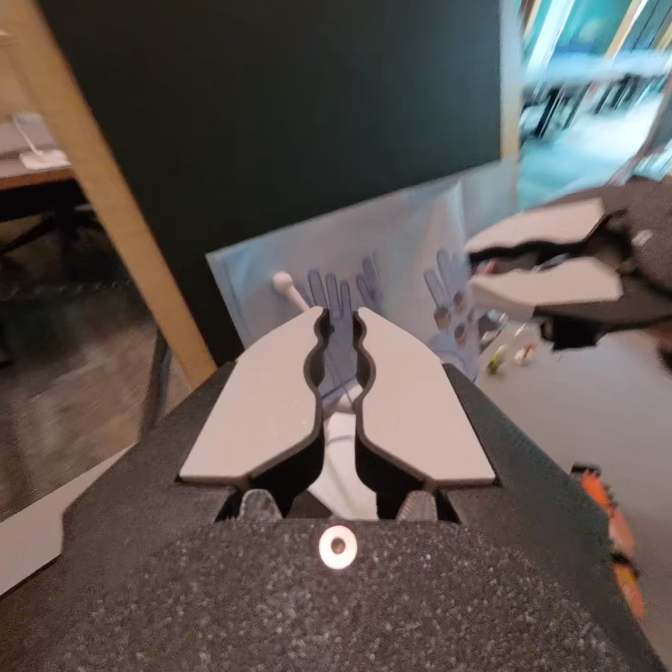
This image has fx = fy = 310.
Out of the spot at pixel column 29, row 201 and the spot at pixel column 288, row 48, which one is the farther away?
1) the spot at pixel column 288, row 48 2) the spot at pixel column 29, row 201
2) the spot at pixel column 29, row 201
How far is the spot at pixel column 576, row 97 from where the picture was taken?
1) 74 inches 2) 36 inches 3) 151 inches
3) 151 inches
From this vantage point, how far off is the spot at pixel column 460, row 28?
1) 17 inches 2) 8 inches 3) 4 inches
2) 8 inches
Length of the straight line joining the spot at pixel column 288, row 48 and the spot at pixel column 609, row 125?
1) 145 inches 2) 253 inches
2) 253 inches
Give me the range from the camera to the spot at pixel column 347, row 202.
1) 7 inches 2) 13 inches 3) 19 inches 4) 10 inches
1) 7 inches
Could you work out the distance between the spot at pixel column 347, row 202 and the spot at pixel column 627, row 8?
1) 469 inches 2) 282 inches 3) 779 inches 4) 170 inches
2) 282 inches
